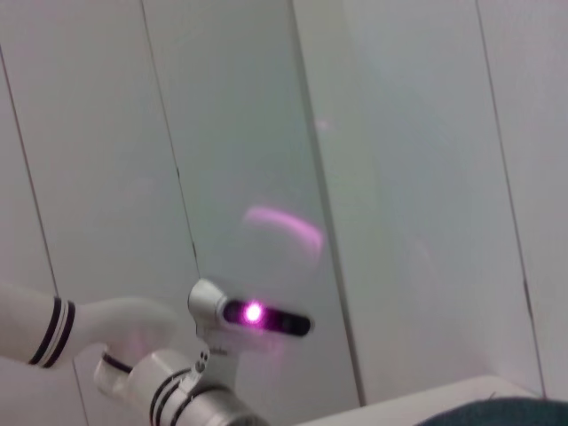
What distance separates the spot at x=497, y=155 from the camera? approx. 639 mm
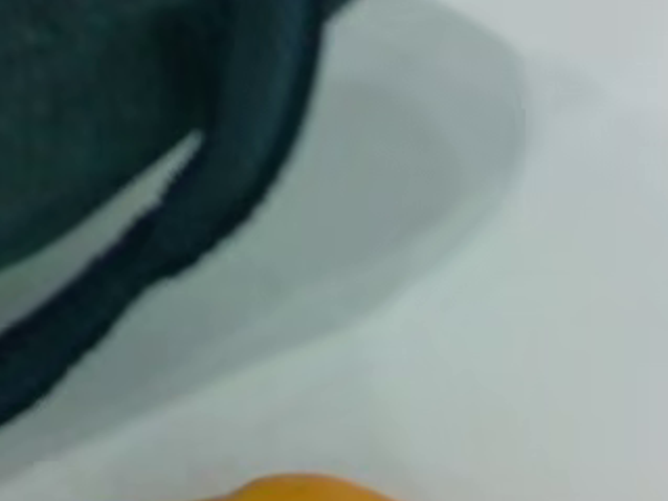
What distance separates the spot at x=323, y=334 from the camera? approx. 263 mm
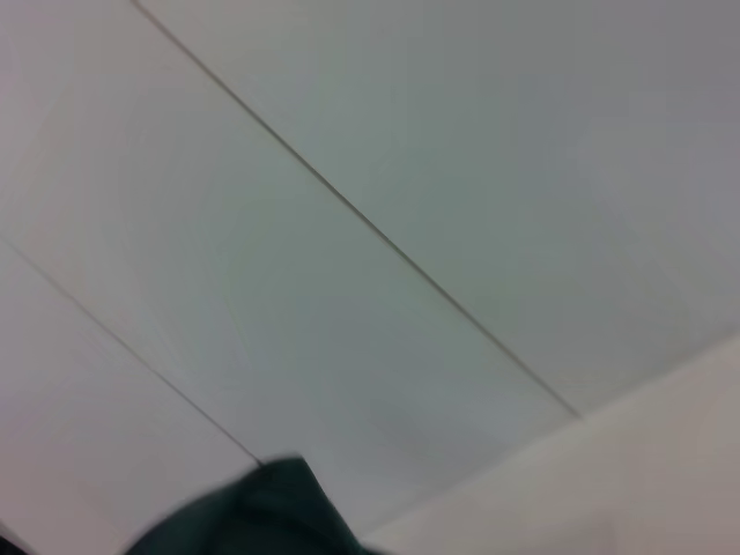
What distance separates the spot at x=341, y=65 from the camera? approx. 509 mm
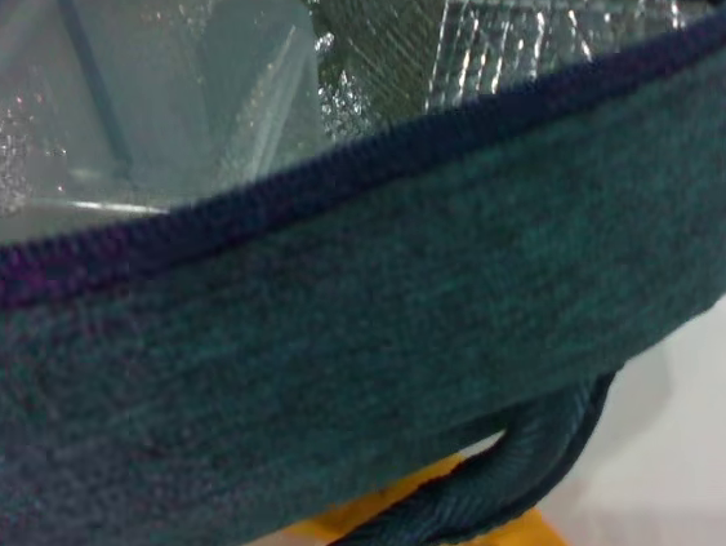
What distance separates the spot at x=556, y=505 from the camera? approx. 232 mm
